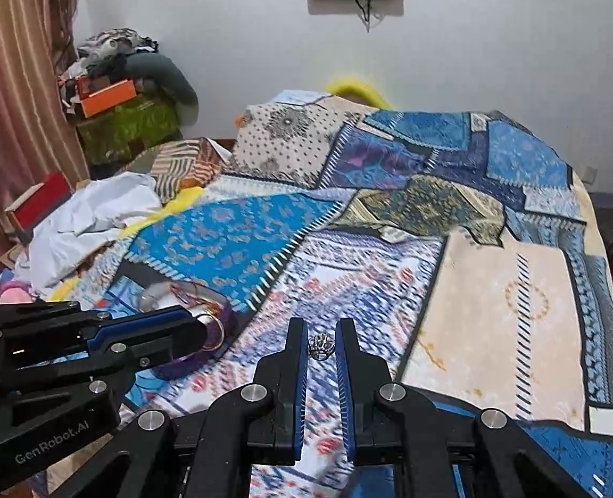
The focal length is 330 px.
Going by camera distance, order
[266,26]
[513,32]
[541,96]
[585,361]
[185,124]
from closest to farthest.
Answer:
[585,361], [513,32], [541,96], [266,26], [185,124]

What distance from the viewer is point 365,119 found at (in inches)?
28.33

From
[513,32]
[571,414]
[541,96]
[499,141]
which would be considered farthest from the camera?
[541,96]

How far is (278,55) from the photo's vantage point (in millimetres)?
1380

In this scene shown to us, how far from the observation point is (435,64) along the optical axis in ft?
3.88

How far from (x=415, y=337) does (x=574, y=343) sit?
0.17 meters

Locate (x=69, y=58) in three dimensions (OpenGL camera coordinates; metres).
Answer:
(-1.533, 1.218, -1.426)

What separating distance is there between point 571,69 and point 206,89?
183.7cm

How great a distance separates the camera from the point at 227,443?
6.2cm

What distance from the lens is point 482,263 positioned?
323 mm

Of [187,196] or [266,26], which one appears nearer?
[187,196]

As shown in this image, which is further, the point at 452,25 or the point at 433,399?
the point at 452,25

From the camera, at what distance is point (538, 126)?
3.816ft

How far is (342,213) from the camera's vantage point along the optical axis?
0.48 m

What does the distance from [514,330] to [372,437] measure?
256mm

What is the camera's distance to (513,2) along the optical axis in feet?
2.81

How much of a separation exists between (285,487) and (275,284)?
223 mm

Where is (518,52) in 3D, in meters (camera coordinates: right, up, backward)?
(0.894, 0.838, -0.992)

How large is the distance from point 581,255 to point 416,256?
258 millimetres

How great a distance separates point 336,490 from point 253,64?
66.69 inches

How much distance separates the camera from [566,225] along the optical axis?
0.44 metres

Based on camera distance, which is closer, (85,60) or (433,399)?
(433,399)

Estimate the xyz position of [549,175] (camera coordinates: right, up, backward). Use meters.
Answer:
(0.515, 0.157, -0.544)
